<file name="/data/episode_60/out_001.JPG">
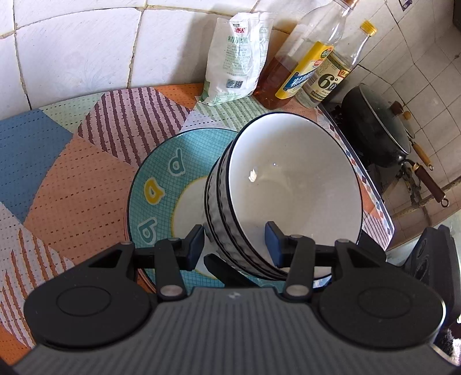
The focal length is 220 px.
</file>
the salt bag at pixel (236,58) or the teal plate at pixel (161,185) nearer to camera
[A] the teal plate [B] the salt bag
[A]
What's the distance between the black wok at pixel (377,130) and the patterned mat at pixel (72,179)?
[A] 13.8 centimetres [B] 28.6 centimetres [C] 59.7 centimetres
[C]
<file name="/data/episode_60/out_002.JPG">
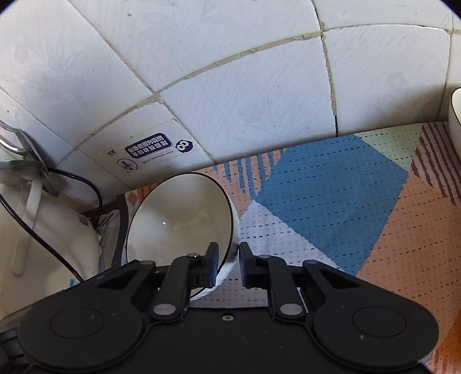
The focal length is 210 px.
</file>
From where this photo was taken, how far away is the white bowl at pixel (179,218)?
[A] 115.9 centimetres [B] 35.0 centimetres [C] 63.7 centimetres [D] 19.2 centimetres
[D]
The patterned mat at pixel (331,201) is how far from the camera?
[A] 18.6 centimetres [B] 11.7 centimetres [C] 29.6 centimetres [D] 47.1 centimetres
[A]
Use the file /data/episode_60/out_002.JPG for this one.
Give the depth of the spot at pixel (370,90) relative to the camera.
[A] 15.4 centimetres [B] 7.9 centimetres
[A]
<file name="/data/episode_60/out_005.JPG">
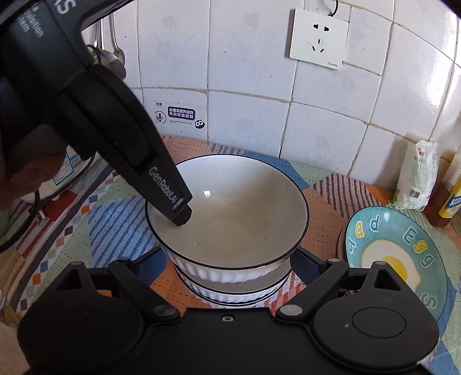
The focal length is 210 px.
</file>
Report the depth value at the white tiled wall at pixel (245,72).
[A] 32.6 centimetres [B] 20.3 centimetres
[A]
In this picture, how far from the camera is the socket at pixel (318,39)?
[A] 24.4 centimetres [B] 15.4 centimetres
[A]
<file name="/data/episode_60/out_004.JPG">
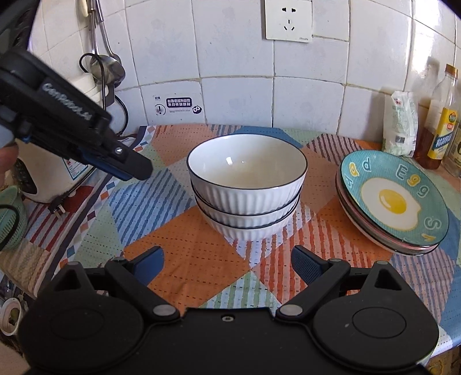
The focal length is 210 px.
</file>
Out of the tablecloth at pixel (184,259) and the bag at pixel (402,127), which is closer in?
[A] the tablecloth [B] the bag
[A]
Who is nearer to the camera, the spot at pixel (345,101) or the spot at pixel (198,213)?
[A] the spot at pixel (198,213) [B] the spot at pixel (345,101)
[A]
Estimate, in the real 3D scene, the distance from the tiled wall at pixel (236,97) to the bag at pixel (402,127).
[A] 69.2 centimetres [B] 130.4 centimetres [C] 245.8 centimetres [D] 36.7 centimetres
[D]
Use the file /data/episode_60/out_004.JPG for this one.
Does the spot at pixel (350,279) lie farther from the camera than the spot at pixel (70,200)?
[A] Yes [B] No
[B]
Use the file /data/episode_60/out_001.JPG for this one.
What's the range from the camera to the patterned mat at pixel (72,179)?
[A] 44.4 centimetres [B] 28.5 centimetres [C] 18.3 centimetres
[C]
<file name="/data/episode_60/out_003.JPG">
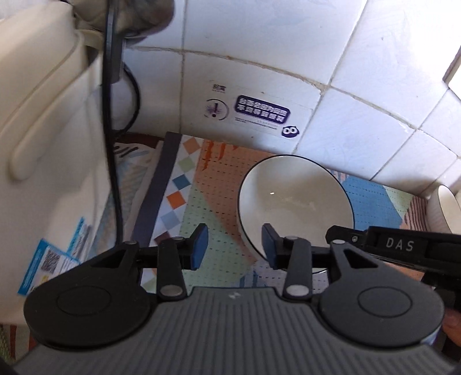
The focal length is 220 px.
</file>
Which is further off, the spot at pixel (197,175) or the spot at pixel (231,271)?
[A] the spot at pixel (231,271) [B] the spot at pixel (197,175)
[B]
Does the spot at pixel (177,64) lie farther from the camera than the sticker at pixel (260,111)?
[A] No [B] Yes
[A]
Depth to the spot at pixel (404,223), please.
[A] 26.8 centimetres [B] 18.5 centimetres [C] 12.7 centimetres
[A]
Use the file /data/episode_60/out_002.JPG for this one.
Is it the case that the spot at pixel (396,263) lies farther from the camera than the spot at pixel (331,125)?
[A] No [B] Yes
[A]
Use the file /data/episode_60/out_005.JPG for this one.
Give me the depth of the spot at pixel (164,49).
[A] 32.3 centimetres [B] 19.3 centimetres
[A]
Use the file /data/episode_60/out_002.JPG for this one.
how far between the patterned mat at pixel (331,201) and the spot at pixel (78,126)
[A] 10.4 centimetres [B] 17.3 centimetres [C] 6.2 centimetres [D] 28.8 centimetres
[D]
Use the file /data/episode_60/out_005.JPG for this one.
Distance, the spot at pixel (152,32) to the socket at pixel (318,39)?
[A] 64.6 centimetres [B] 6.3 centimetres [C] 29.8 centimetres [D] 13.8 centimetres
[C]
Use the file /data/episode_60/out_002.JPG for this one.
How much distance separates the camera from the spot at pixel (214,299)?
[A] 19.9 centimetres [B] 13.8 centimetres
[A]
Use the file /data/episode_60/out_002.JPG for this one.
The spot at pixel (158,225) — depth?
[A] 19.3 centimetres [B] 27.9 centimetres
[A]
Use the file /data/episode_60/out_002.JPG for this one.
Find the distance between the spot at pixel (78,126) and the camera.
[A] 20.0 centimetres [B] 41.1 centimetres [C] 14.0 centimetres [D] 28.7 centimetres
[A]
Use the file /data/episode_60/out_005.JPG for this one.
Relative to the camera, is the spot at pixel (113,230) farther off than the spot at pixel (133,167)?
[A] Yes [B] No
[A]
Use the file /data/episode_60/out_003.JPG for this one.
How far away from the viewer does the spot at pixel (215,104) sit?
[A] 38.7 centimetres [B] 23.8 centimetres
[B]
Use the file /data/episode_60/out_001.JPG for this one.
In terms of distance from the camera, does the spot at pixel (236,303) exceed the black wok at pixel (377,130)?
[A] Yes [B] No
[B]
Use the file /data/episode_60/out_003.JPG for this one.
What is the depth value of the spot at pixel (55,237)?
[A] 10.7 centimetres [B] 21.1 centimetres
[A]
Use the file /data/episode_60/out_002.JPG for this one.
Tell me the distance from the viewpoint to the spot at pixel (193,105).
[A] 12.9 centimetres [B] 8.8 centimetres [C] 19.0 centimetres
[C]
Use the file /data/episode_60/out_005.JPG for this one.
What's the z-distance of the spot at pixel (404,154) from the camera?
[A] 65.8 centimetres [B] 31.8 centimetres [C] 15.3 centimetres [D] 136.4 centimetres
[B]
